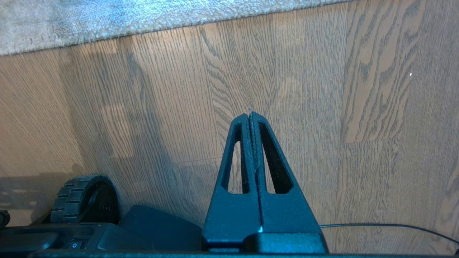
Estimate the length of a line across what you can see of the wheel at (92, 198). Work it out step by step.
Physical span ~ 12.9 cm
Endpoints: (55, 198), (116, 199)
Span in pixels = sqrt((116 - 55)**2 + (199 - 198)**2) = 61 px
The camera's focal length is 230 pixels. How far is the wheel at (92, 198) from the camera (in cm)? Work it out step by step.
Distance = focal length * physical span / span in pixels = 230 * 12.9 / 61 = 48.6 cm
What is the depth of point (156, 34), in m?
0.41
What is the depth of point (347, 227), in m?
0.57
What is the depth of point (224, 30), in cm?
39.9
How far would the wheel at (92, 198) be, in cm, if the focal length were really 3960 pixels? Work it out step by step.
Distance = focal length * physical span / span in pixels = 3960 * 12.9 / 61 = 837.4 cm
